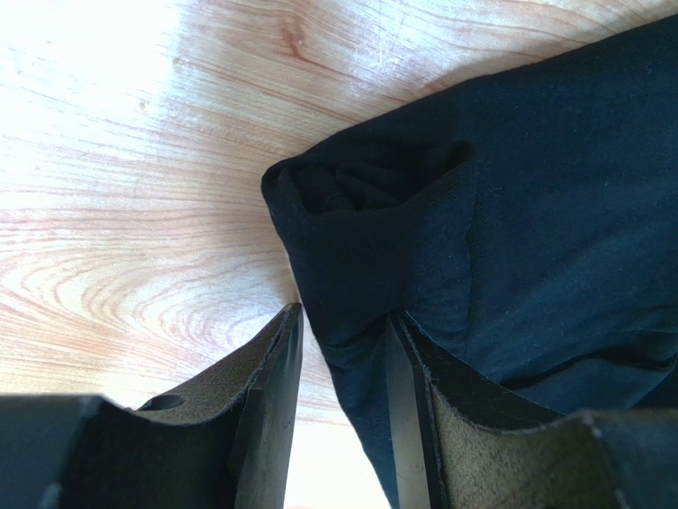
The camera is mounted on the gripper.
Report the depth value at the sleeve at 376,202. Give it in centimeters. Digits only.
12.2
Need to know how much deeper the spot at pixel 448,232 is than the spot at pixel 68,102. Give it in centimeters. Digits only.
2.4
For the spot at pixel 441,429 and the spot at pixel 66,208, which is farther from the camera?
spot at pixel 66,208
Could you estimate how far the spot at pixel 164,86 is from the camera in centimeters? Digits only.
10.6
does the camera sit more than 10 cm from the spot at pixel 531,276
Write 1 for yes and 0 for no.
1
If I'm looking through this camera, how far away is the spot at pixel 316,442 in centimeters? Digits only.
20.5
